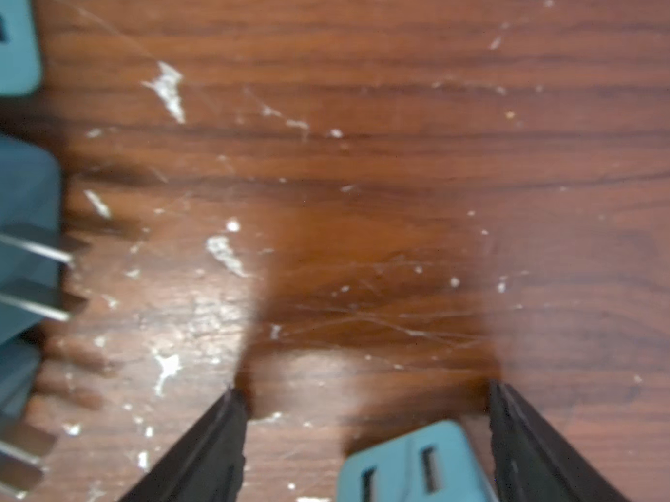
How far off is the loose plug near x=416, y=468 from whoever took this picture?
9.0 cm
Give me the in-plane correction for aiming the gripper at the loose plug near x=416, y=468.
1.7 cm to the right and 0.9 cm down
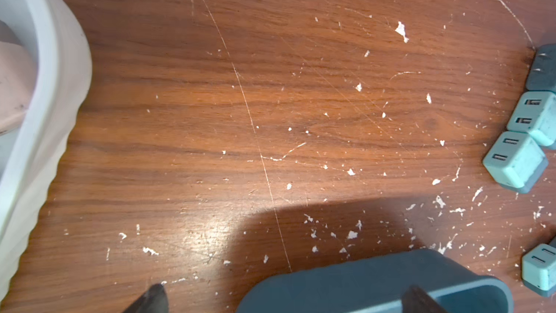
How far off is the teal tray near x=349, y=296 from whoever took this picture?
17.7 cm
Give me the in-plane correction for aiming the gripper at the teal tray near x=349, y=296.
4.8 cm to the right and 8.4 cm down
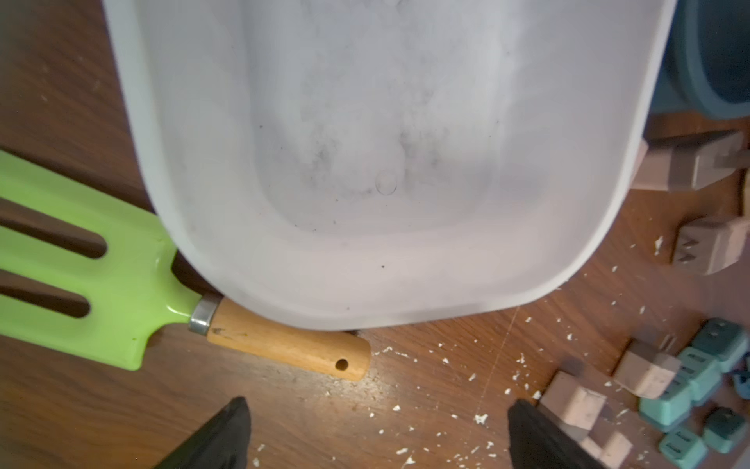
How far off is the green fork near x=101, y=263 from whoever took this picture?
10.6 cm
Give me the in-plane correction for aiming the gripper at the green fork near x=101, y=263.
11.1 cm to the left and 3.4 cm up
